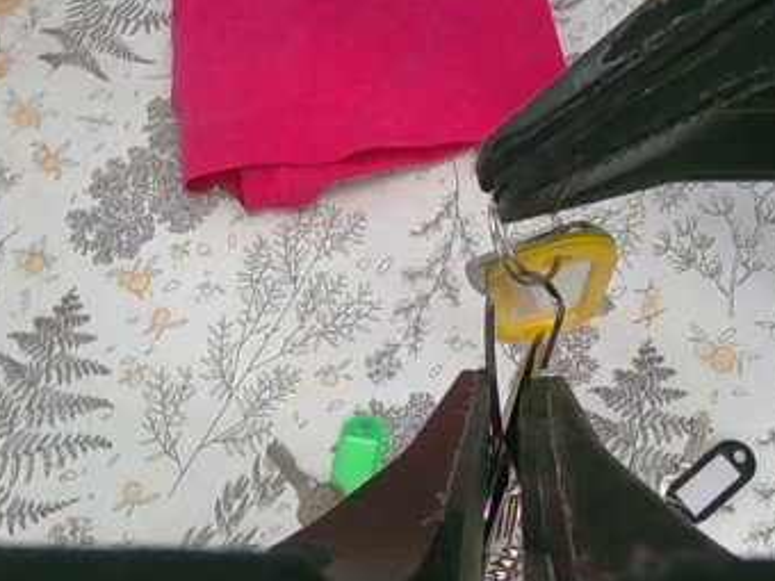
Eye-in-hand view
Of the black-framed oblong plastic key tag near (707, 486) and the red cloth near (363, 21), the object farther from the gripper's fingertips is the red cloth.
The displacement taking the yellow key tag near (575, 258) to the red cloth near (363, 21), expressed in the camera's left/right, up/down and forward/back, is 9.7 cm left, 14.0 cm up and 33.5 cm forward.
